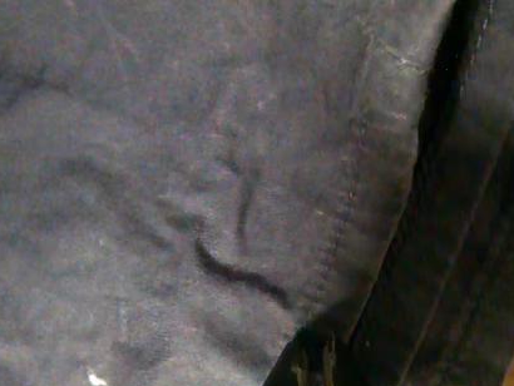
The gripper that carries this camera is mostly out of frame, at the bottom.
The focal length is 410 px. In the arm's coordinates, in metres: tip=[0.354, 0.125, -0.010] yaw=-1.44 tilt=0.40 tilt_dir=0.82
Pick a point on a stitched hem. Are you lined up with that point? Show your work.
Stitched hem: pixel (355, 226)
Going straight down, the gripper lands at: (319, 362)
Error right in the image ~ 0.009 m
Error up in the image ~ 0.034 m
Image right, in the arm's axes = (cos(yaw), sin(yaw)) = (cos(-1.44), sin(-1.44)) = (0.130, -0.991)
Image up, in the arm's axes = (-sin(yaw), cos(yaw)) = (0.991, 0.130)
Move = error right * image right + error up * image up = 0.009 * (0.130, -0.991) + 0.034 * (0.991, 0.130) = (0.035, -0.004) m
New position = tip + move = (0.354, 0.125) + (0.035, -0.004) = (0.389, 0.121) m
Length of the move = sqrt(0.035**2 + (-0.004)**2) = 0.035 m
Lined up (within 0.02 m)? 0.035 >= 0.02, so no
